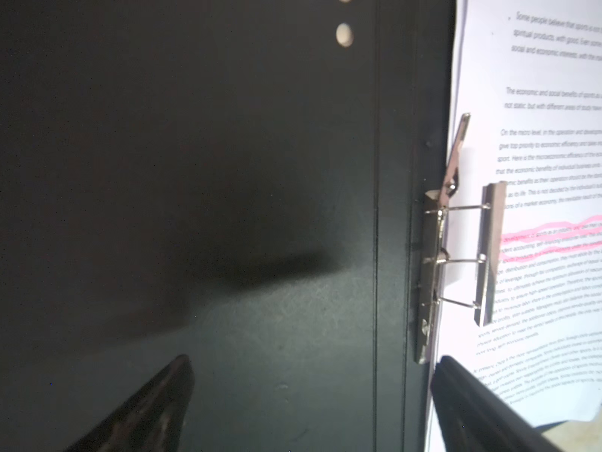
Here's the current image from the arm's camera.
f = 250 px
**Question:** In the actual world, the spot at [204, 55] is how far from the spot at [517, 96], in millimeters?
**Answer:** As the crow flies, the spot at [204, 55] to the spot at [517, 96] is 155 mm.

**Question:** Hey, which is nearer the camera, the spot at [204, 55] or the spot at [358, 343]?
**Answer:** Between the spot at [204, 55] and the spot at [358, 343], the one more in the foreground is the spot at [204, 55].

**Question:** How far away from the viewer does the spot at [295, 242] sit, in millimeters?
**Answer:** In this image, the depth of the spot at [295, 242] is roughly 119 mm.

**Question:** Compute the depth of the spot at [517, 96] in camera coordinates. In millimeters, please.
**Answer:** The spot at [517, 96] has a depth from the camera of 129 mm.

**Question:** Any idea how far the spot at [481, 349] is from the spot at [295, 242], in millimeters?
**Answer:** distance from the spot at [481, 349] to the spot at [295, 242] is roughly 148 mm

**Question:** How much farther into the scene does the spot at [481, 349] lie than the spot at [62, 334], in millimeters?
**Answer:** Taking the spot at [62, 334] as the reference, the spot at [481, 349] is farther away by 58 mm.

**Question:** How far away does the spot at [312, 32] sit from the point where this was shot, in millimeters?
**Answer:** The estimated depth of the spot at [312, 32] from the camera is 102 mm.

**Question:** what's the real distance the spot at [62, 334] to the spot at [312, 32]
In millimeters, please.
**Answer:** The spot at [312, 32] lies at a distance from the spot at [62, 334] of about 150 mm.

